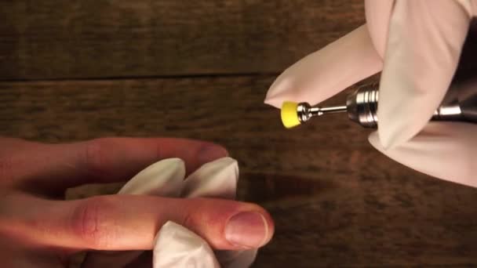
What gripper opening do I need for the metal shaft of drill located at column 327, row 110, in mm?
roughly 2 mm

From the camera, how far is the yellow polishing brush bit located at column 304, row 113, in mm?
roughly 295 mm

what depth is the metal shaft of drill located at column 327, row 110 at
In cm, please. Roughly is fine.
roughly 30 cm

